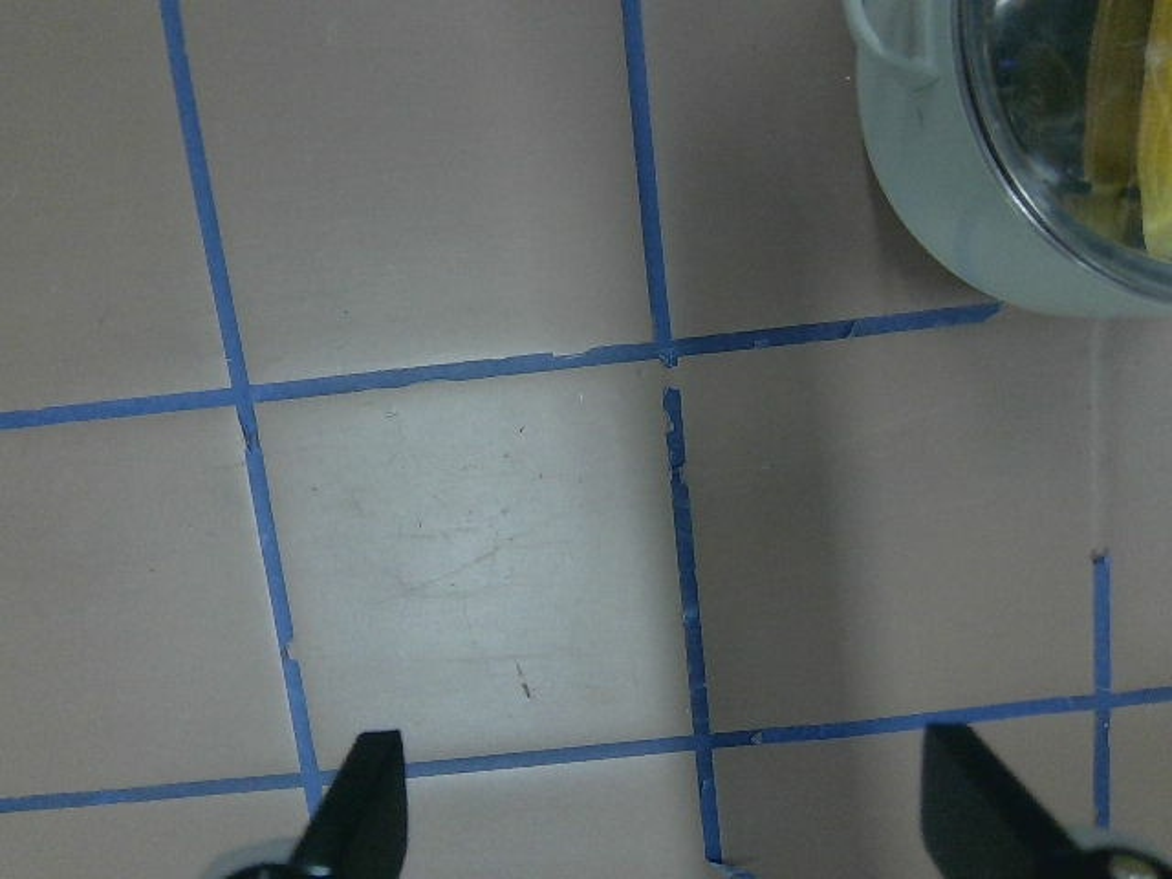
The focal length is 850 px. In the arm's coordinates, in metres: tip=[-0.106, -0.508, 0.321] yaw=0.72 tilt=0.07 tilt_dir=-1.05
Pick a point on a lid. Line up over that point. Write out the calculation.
Lid: at (1068, 77)
Spot straight below the gripper: (621, 446)
Error right in the picture ≈ 0.211 m
Error up in the picture ≈ 0.185 m
Picture right, in the arm's axes = (cos(yaw), sin(yaw)) = (cos(0.72), sin(0.72)) = (0.752, 0.659)
Picture up, in the arm's axes = (-sin(yaw), cos(yaw)) = (-0.659, 0.752)
Move = error right · picture right + error up · picture up = 0.211 · (0.752, 0.659) + 0.185 · (-0.659, 0.752) = (0.037, 0.278) m
Goal = tip + move = (-0.106, -0.508) + (0.037, 0.278) = (-0.069, -0.230) m
Length of the move = √(0.037² + 0.278²) = 0.280 m
Lined up to begin with (within 0.02 m)? 0.280 ≥ 0.02, so no
